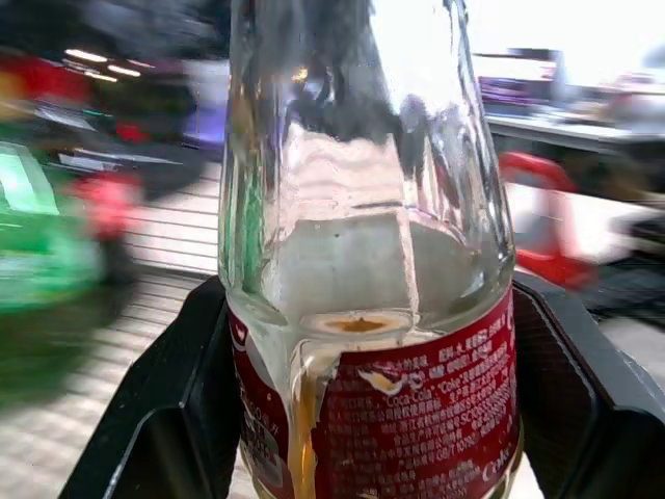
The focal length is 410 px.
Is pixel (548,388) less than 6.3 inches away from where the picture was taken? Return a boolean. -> true
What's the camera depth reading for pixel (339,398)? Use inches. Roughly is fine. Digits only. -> 2
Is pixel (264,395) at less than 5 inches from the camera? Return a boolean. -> true
